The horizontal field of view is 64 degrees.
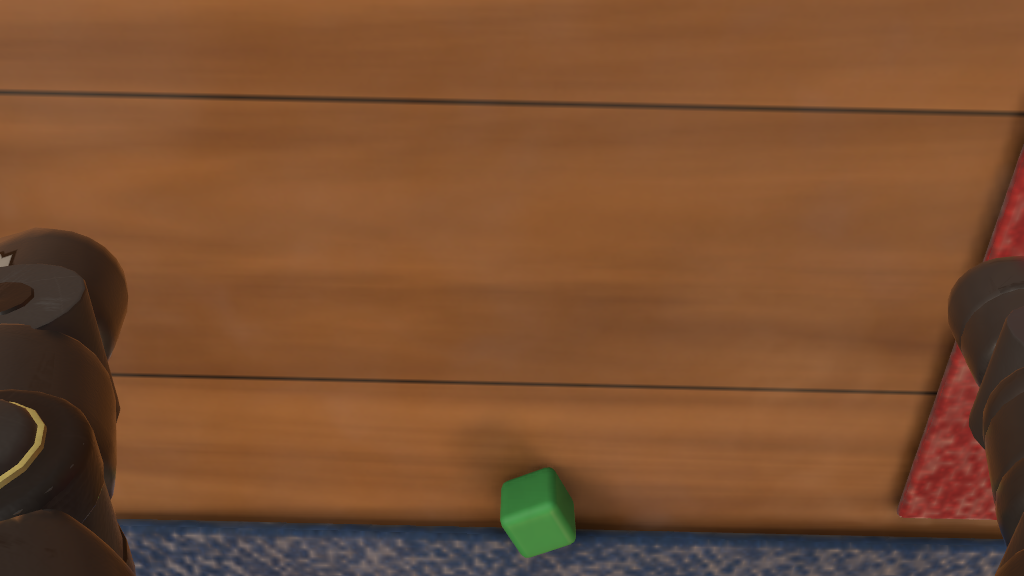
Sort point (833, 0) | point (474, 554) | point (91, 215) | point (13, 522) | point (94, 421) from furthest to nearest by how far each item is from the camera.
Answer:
point (474, 554) > point (91, 215) > point (833, 0) > point (94, 421) > point (13, 522)

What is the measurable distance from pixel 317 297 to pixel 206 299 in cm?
3.3

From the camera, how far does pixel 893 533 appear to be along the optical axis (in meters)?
0.29

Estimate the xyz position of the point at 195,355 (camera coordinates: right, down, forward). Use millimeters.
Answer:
(-98, 21, 252)

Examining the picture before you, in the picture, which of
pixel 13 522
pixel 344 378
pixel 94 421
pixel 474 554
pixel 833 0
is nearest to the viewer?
pixel 13 522

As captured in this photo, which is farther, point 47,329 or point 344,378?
point 344,378

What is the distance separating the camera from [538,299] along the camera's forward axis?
0.788 feet

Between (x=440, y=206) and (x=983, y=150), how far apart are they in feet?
0.48

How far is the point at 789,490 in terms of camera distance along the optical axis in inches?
10.89

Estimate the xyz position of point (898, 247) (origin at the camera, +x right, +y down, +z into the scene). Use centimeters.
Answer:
(10.9, -1.1, 23.0)

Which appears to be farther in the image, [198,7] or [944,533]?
[944,533]

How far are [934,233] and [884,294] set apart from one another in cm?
2.2

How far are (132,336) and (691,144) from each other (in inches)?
6.90

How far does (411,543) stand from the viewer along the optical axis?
28.2 centimetres

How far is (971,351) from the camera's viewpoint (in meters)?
0.14

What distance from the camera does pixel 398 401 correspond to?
26.0cm

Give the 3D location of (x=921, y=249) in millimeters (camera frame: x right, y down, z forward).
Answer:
(116, -11, 230)

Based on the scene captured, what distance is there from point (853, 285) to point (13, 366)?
209 millimetres

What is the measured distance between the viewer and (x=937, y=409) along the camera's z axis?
25.3 centimetres

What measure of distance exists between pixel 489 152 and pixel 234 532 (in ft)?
0.54

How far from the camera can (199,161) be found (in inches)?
8.67

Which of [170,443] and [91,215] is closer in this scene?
[91,215]

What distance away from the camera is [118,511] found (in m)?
0.29
